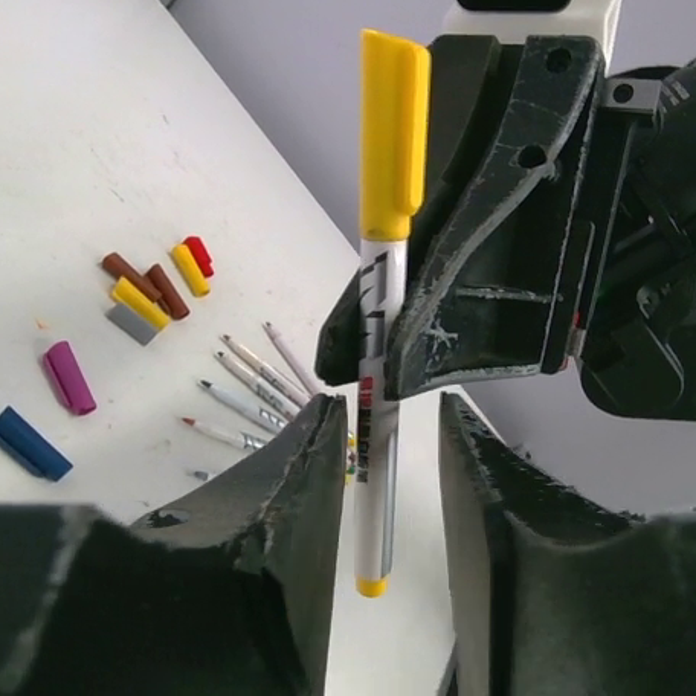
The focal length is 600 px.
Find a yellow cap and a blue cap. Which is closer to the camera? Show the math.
Yellow cap: pixel (396, 66), depth: about 11.3 cm
Blue cap: pixel (12, 432), depth: about 27.7 cm
Depths: 11.3 < 27.7
Answer: yellow cap
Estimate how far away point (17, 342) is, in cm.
31.5
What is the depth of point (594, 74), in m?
0.171
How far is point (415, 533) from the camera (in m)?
0.474
